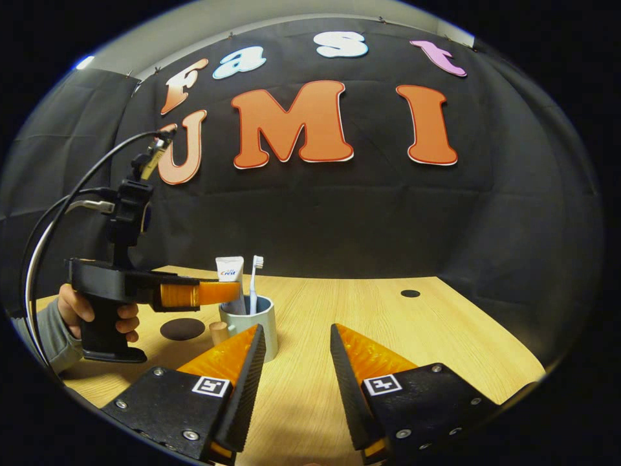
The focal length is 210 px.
I'd like to know how much farther the surface at [238, 240] is than the surface at [436, 195] from where the camera is. Answer in centimeters. Answer in a sentence.
Answer: I'd say 18.4 centimetres.
Estimate the distance from the camera to the surface at [198, 138]. Answer in centimeters. Tell me briefly.
Answer: Close to 59.4 centimetres.
Please report the distance between the lens and the coaster near [182, 329]. Answer in centimeters. Tell me briefly.
Answer: Estimated at 31.1 centimetres.
I need to know which is nearer the camera, the surface at [385, 335] or the surface at [436, 114]. Tell me briefly.
Answer: The surface at [385, 335], it seems.
Compute the depth of the surface at [444, 327] in camera coordinates. Answer in centimeters. Answer in a sentence.
Answer: The surface at [444, 327] sits about 29.5 centimetres away.
